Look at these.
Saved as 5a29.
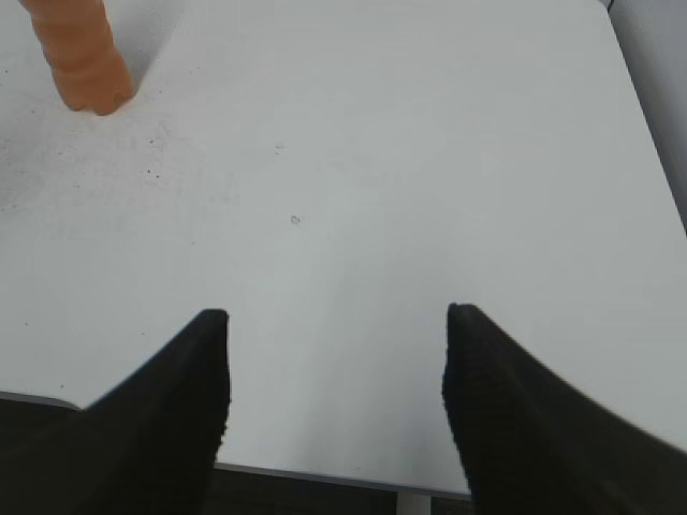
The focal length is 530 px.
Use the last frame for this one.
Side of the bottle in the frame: left.
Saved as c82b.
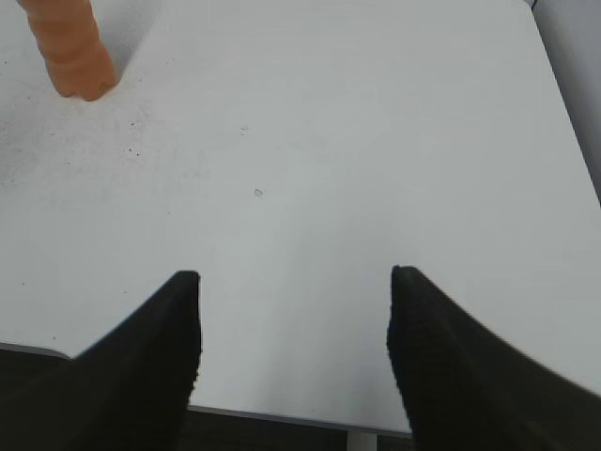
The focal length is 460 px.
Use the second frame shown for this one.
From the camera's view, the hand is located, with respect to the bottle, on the right.
